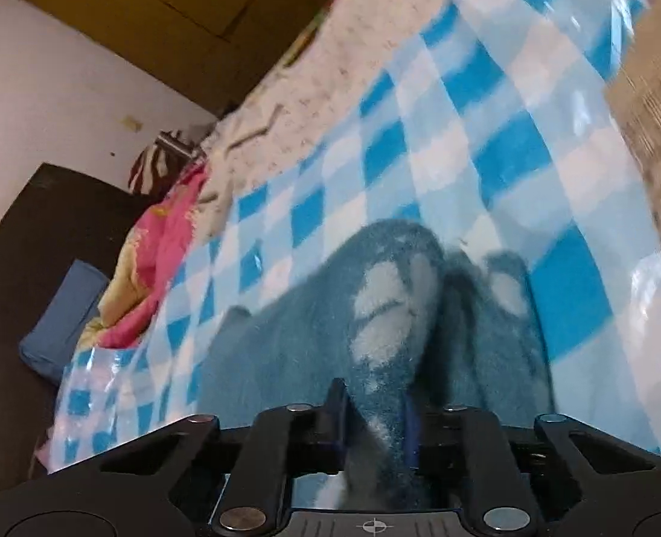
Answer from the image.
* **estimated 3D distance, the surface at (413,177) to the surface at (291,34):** 79.8 in
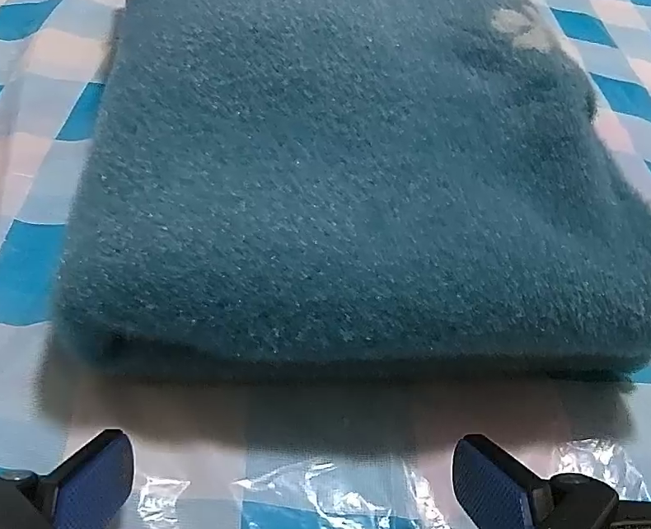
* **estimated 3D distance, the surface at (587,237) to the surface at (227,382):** 5.0 in
